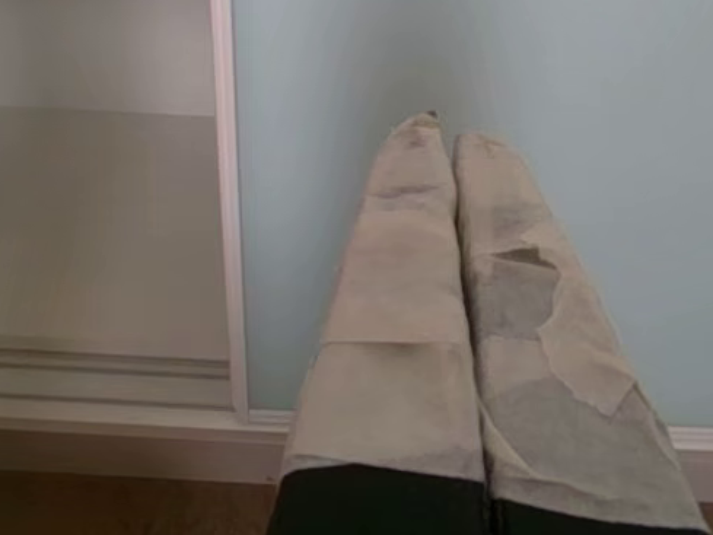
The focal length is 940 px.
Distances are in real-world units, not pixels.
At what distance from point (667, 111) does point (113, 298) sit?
0.621 m

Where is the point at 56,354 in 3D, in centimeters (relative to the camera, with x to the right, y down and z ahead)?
(-30.6, 8.8, 96.3)

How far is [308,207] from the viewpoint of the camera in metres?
0.757

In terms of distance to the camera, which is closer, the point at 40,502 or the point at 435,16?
the point at 435,16

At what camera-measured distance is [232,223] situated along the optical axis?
76.7 cm

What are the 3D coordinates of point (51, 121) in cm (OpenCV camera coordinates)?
(-42.7, -20.5, 130.3)

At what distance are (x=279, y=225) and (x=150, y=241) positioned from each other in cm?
38.6

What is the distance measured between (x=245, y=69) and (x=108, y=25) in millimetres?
641

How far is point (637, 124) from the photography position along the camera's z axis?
700mm

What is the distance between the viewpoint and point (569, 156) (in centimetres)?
71.9

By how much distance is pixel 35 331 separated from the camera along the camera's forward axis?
0.990 m

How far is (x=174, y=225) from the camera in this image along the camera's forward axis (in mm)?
1134

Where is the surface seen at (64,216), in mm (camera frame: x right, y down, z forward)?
(-355, -63, 1140)

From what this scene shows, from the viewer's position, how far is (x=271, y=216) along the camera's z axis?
76.5 centimetres

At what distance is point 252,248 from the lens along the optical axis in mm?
785

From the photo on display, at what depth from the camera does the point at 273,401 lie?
0.899m

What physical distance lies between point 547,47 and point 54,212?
704 millimetres

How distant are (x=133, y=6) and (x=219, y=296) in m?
0.447

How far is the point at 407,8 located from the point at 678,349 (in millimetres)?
405
